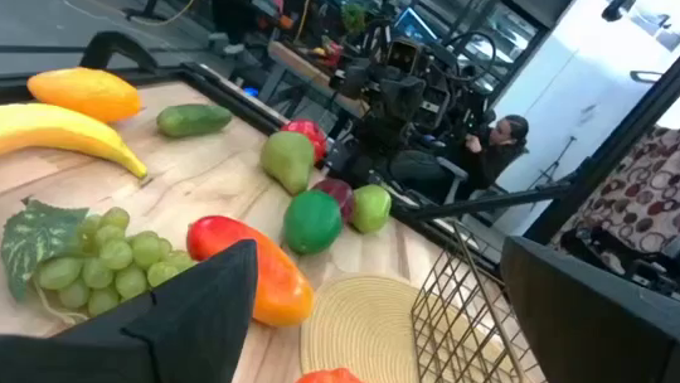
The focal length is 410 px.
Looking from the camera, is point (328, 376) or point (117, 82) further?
point (117, 82)

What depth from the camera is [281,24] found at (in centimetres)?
383.9

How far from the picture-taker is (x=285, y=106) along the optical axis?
314.5 centimetres

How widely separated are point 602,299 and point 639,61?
19.107 feet

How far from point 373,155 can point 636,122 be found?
0.448m

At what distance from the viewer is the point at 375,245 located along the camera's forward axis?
2.061 ft

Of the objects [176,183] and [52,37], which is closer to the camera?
[176,183]

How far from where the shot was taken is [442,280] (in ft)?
2.189

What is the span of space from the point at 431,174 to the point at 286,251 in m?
2.113

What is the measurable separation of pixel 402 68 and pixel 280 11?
3623mm

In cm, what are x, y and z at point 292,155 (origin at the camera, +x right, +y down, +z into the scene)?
(-6.9, -5.3, 59.9)

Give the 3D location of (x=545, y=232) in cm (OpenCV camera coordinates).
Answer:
(38.1, 7.6, 75.1)

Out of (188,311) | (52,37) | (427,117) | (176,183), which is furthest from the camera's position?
(52,37)

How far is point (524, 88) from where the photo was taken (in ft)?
15.917

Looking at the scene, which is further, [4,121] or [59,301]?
[4,121]

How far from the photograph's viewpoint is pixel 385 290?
0.519 m

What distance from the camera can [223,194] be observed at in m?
0.490

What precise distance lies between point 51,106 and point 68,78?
62mm

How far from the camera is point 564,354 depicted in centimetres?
8.1

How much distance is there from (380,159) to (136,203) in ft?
1.554

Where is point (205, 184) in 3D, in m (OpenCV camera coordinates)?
(-0.160, -0.008, 0.486)

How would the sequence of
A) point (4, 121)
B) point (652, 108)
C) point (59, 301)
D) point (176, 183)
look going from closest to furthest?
point (59, 301) < point (4, 121) < point (176, 183) < point (652, 108)

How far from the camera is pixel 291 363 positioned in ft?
1.078
